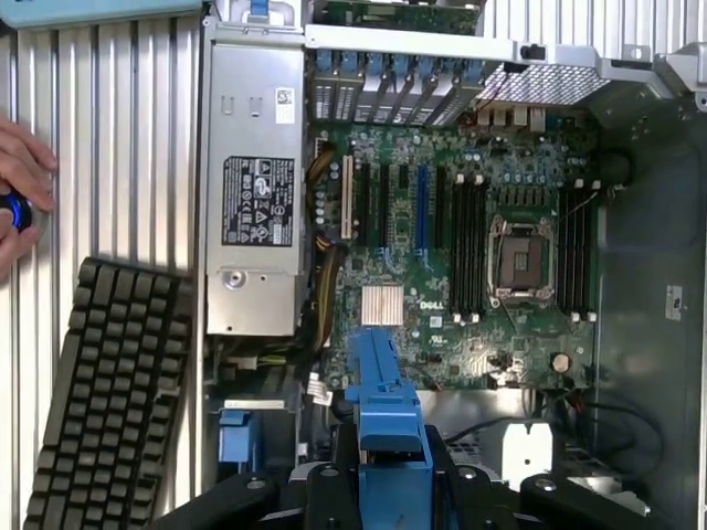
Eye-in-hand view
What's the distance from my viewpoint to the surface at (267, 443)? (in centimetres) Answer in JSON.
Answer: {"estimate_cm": 47.6}
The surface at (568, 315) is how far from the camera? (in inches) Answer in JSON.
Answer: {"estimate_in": 19.3}
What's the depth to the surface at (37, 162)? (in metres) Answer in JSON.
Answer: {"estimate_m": 0.457}
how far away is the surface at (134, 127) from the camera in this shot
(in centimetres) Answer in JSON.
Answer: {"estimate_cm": 47.1}
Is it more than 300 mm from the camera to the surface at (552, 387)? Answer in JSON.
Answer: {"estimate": true}
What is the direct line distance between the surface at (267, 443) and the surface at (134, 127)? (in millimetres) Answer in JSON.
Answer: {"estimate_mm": 376}
